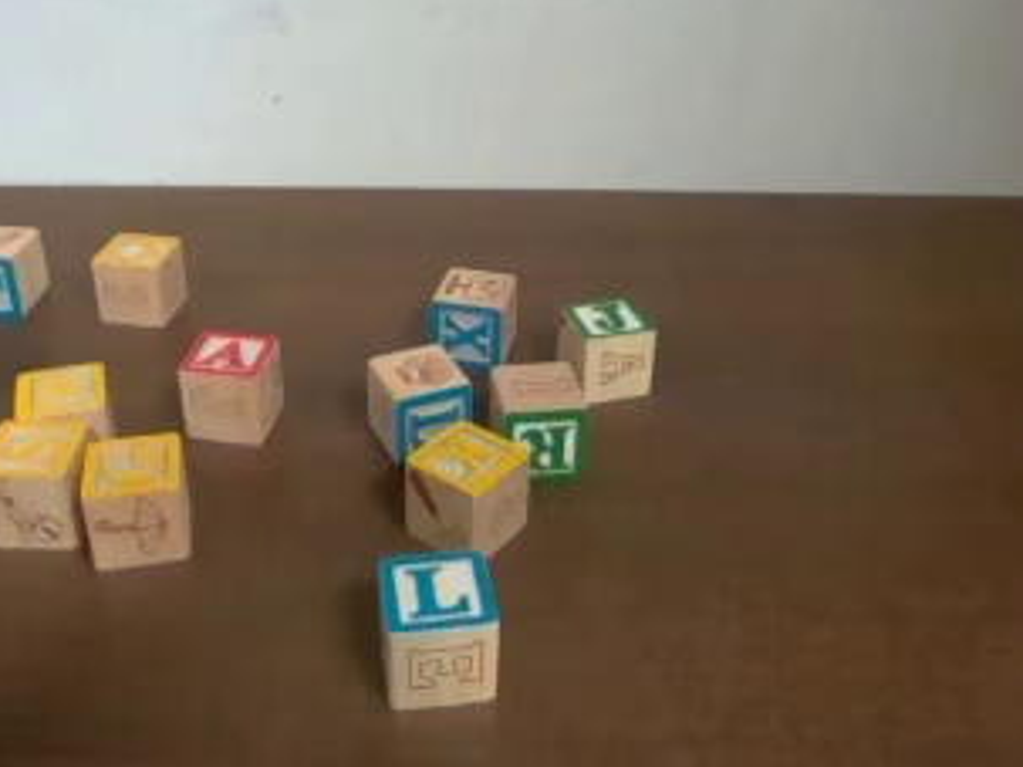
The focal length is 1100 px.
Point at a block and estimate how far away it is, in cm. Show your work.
Position in the image: (440, 589)
Opposite edges: (436, 556), (446, 704)
Span in the image = sqrt((446 - 436)^2 + (704 - 556)^2) = 148 px
Actual span ≈ 4.1 cm
Depth = focal length * actual span / span in the image = 1100 * 4.1 / 148 = 30.5 cm
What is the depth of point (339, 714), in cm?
30.5
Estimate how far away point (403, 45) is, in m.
0.594
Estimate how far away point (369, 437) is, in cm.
42.1
